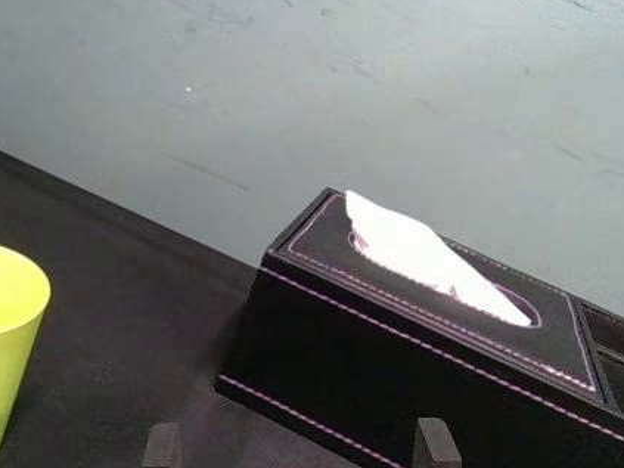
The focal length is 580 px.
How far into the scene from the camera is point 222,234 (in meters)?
0.76

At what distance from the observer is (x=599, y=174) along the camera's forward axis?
0.62 m

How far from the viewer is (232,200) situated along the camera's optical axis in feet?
2.41

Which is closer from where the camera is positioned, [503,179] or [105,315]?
[105,315]

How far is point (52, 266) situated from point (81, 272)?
1.9cm

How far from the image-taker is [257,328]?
30.2 cm

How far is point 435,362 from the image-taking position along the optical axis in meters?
0.28

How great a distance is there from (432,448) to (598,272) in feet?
1.86

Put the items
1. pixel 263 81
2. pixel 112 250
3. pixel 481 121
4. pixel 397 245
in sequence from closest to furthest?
pixel 397 245 → pixel 112 250 → pixel 481 121 → pixel 263 81

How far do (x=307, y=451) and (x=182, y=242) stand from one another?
0.21 meters

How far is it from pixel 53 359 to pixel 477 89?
19.63 inches

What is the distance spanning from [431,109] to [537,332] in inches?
14.94

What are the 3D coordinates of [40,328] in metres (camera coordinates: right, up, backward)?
(-0.154, -0.054, -0.316)

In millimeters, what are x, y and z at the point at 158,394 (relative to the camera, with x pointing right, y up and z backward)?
(-83, -87, -306)

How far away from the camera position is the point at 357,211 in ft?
1.09

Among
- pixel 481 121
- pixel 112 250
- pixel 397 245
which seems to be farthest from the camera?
pixel 481 121

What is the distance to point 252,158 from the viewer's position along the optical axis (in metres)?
0.71

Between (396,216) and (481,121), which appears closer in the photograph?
(396,216)

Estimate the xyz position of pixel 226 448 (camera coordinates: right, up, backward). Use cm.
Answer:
(-4.4, -11.0, -29.1)

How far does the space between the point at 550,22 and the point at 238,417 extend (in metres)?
0.49

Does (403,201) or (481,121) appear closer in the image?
(481,121)

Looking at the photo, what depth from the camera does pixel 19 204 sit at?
42.1 cm

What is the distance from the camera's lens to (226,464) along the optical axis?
11.09 inches
